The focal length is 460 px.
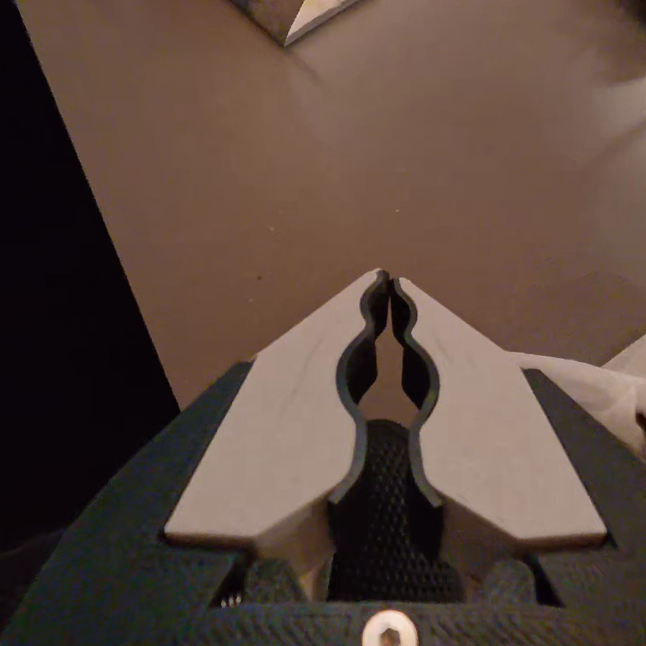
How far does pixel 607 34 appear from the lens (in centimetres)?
31.7

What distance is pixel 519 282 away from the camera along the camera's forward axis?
246 mm

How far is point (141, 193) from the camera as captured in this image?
0.236 m

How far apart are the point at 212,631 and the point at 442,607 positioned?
26mm

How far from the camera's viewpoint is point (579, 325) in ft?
0.794

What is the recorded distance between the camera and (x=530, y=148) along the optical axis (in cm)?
27.5

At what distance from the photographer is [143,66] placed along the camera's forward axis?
25.7 centimetres

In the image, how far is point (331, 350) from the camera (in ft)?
0.332

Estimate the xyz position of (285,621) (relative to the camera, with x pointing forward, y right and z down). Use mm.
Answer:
(53, -4, 33)

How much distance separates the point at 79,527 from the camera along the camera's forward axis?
7.2cm

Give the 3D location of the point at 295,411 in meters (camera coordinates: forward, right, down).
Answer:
(0.087, -0.004, 0.016)

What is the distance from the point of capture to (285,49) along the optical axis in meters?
0.272

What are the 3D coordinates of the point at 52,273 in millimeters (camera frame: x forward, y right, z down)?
(347, -176, -33)
